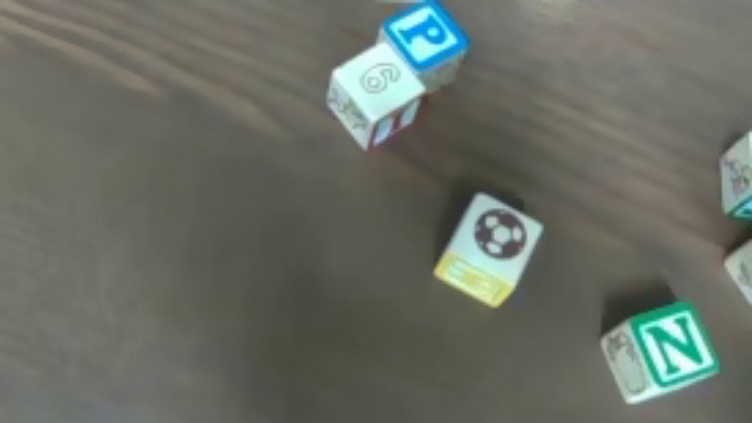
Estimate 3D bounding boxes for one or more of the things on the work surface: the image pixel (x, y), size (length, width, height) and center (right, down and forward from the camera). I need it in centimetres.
1. wooden letter block: [657, 352]; [3.2, 3.0, 3.1]; [11.0, 5.8, 36.6] cm
2. wooden letter block: [492, 245]; [3.3, 3.0, 3.1]; [4.5, 1.8, 37.3] cm
3. wooden letter block: [374, 94]; [3.4, 3.1, 3.1]; [-0.1, -4.7, 39.4] cm

